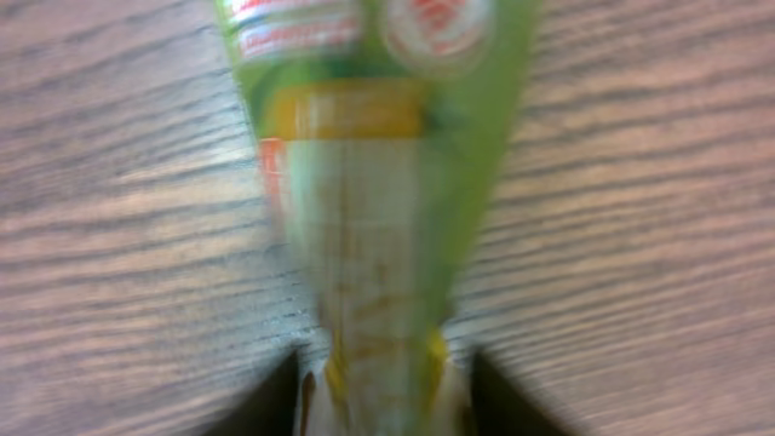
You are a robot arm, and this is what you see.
Query: Is the gripper lined up with the green packet at x=380, y=82 to within 2 centimetres? (yes/no)
Result: No.
Query: How far does the TCP still need to travel forward to reach the level of the green packet at x=380, y=82 in centimetres? Tell me briefly.
Result: About 4.2 centimetres, forward only.
